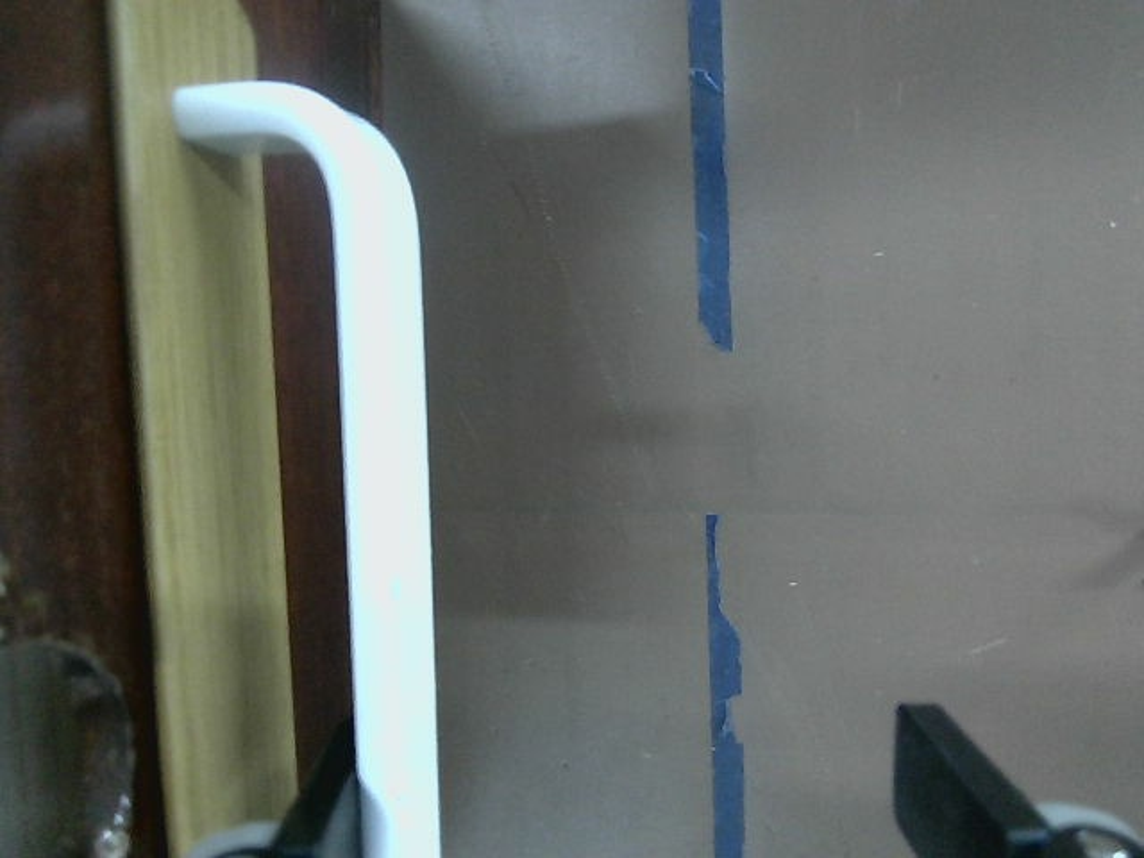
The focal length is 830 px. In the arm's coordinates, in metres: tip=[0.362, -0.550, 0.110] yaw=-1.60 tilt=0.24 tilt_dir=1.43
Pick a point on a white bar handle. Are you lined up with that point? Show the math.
White bar handle: at (243, 117)
Going straight down, the gripper lands at: (695, 587)
Error right in the picture ≈ -0.054 m
Error up in the picture ≈ 0.109 m
Picture right, in the arm's axes = (cos(yaw), sin(yaw)) = (cos(-1.60), sin(-1.60)) = (-0.029, -1.000)
Picture up, in the arm's axes = (-sin(yaw), cos(yaw)) = (1.000, -0.029)
Move = error right × picture right + error up × picture up = -0.054 × (-0.029, -1.000) + 0.109 × (1.000, -0.029) = (0.111, 0.051) m
Target = tip + move = (0.362, -0.550) + (0.111, 0.051) = (0.473, -0.499) m
Length of the move = √(0.111² + 0.051²) = 0.122 m
Lined up (within 0.02 m)? 0.122 ≥ 0.02, so no
